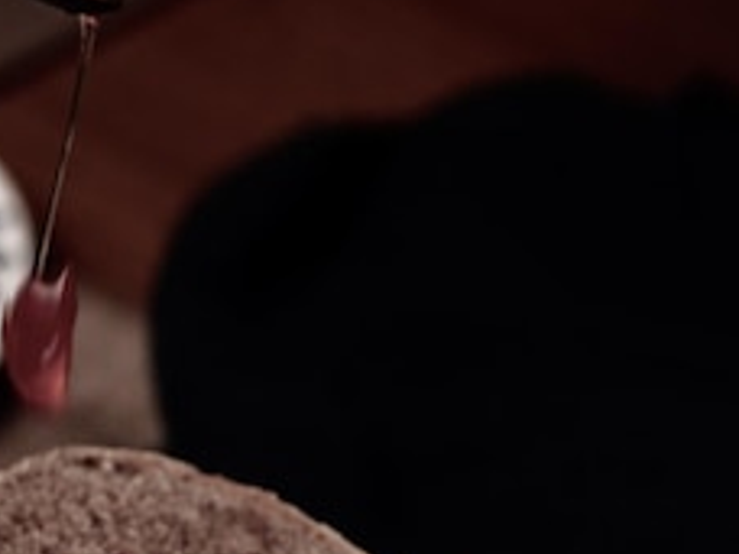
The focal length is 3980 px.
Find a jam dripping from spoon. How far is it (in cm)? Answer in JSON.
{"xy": [43, 283], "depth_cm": 65.5}
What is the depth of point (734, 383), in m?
0.831
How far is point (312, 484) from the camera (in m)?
0.801
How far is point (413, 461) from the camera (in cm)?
82.0
